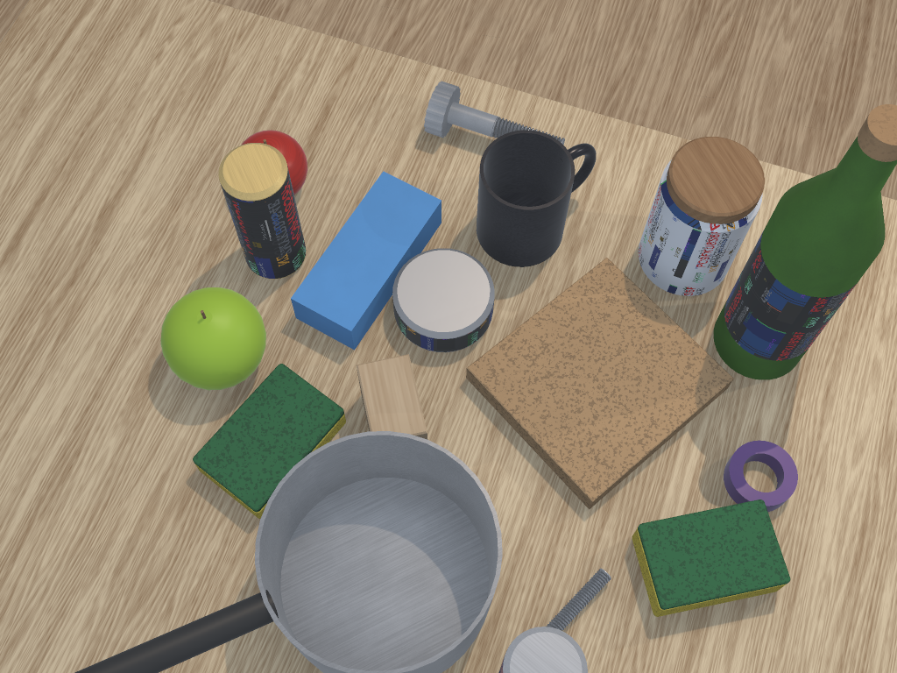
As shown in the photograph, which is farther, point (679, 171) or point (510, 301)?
point (510, 301)

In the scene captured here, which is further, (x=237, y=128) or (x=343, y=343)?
(x=237, y=128)

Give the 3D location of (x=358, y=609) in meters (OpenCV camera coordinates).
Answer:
(-0.068, 0.206, 0.814)

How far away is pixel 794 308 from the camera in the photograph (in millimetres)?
786

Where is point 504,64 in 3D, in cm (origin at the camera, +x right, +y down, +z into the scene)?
(9.4, -45.9, 182.1)

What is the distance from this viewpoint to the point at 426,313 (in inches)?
34.87

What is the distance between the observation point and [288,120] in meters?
1.01

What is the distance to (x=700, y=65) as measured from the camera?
5.983ft

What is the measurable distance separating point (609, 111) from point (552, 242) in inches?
36.27

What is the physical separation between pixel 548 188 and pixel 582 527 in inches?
11.75

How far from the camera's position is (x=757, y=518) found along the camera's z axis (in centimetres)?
81.5

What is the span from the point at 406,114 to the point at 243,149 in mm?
225

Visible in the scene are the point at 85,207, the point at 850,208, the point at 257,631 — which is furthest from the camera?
the point at 85,207

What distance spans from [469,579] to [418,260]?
0.871 ft

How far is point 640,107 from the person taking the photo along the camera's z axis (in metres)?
1.78

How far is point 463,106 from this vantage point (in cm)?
97.8

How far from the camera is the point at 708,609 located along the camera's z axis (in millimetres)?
820
